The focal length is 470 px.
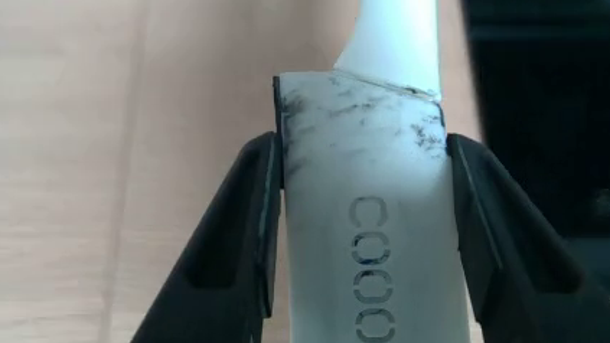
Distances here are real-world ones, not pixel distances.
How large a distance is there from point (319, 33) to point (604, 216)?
194mm

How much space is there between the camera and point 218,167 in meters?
0.260

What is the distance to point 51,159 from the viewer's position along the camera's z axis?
26.4 centimetres

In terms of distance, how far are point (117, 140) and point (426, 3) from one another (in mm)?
198

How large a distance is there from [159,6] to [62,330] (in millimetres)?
196

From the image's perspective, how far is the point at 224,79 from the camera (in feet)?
0.923

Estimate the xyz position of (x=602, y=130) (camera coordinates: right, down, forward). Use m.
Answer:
(0.171, -0.024, 0.261)

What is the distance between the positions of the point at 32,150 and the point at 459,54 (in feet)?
0.825

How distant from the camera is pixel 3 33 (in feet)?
0.971

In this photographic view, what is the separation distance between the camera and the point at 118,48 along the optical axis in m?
0.291

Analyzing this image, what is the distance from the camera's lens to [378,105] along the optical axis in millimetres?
120

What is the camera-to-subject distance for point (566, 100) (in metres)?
0.268

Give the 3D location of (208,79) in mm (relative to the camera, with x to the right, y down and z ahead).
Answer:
(-56, -54, 282)

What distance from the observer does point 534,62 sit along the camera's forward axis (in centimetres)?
27.7
